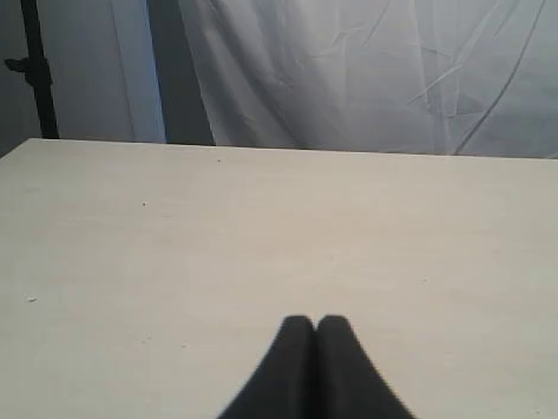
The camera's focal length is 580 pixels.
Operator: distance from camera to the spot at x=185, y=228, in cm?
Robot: 53.3 cm, roughly.
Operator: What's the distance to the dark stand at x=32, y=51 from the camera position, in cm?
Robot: Its depth is about 80.9 cm.
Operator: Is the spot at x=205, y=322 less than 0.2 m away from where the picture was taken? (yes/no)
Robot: no
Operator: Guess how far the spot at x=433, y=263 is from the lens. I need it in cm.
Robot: Looks like 46.6 cm.
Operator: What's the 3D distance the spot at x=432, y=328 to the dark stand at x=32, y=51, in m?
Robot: About 0.670 m.
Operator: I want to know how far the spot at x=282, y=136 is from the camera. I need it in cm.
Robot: About 83.4 cm from the camera.
